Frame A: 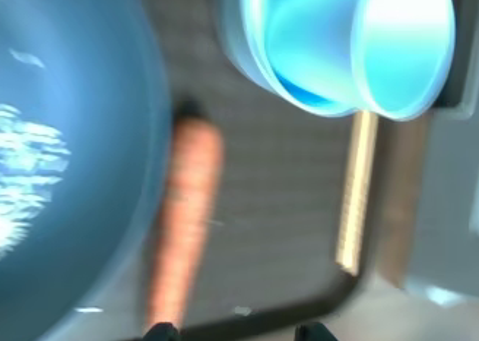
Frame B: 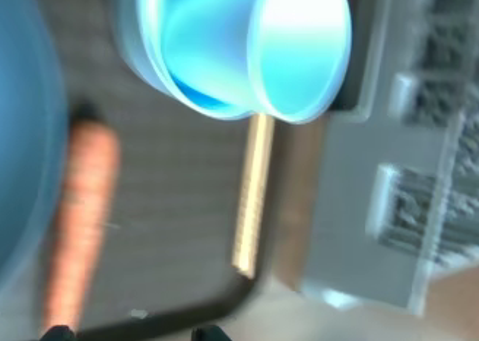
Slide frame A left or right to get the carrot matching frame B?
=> Left
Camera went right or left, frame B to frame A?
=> Left
